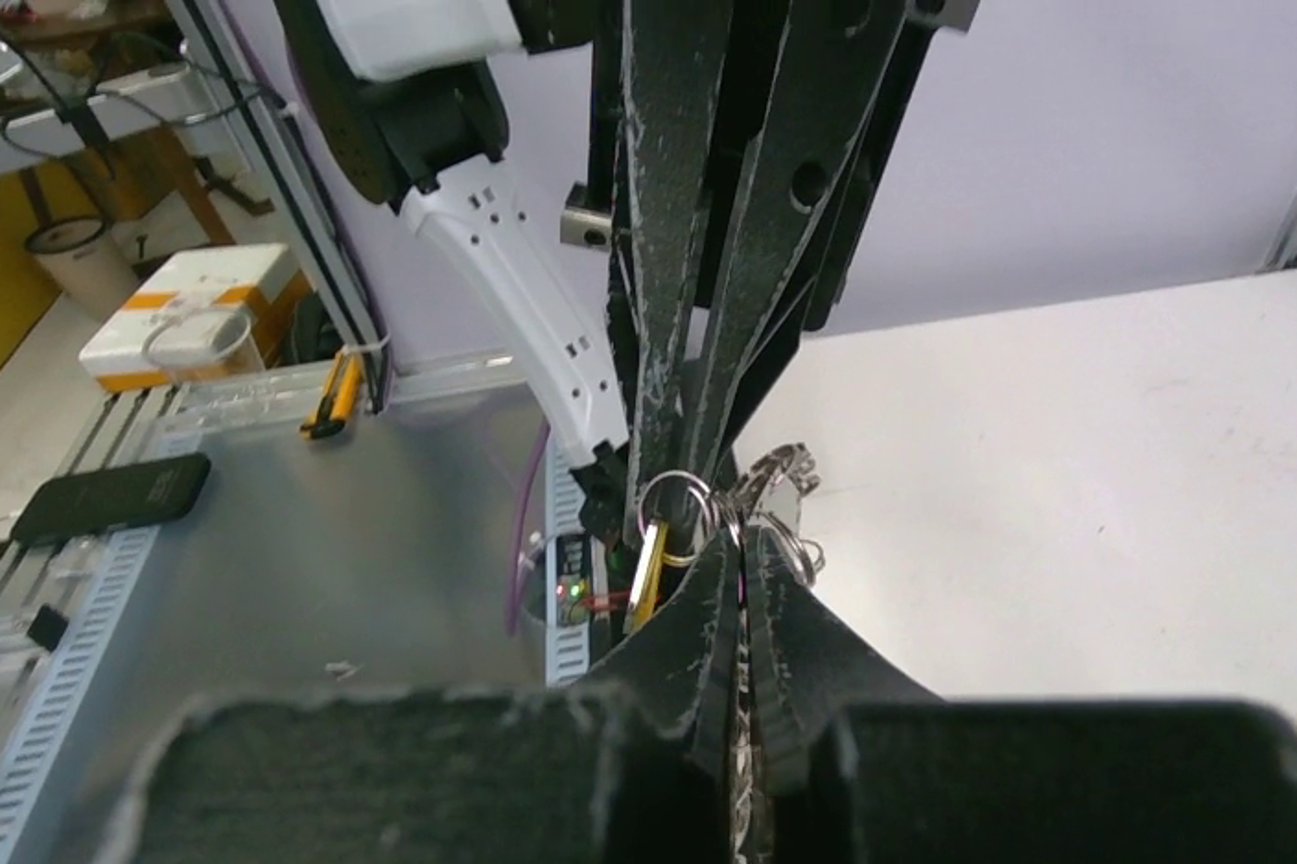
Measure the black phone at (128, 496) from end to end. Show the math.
Real size ≈ 15.8 cm
Opposite edges: (21, 516), (204, 482)
Size in pixels = √((204 - 21)² + (516 - 482)²) = 186 px
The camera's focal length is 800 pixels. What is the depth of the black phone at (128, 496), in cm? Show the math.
Depth = focal length · real size / size in pixels = 800 · 15.8 / 186 = 68.0 cm
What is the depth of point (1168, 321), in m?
0.804
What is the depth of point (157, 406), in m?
0.799
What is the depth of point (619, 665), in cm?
8.4
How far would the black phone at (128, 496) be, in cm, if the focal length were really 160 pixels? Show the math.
Depth = focal length · real size / size in pixels = 160 · 15.8 / 186 = 13.6 cm
